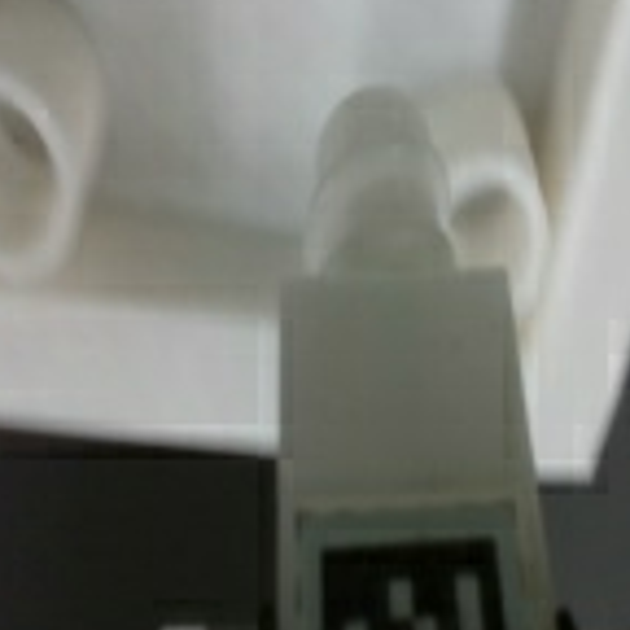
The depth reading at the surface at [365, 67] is 18.4 cm.
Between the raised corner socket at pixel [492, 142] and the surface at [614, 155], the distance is 3.0 cm.
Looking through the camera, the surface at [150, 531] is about 25.5 cm away.
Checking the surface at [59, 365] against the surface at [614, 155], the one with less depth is the surface at [614, 155].
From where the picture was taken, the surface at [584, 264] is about 17.5 cm away.
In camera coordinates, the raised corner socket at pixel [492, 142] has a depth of 16.6 cm.
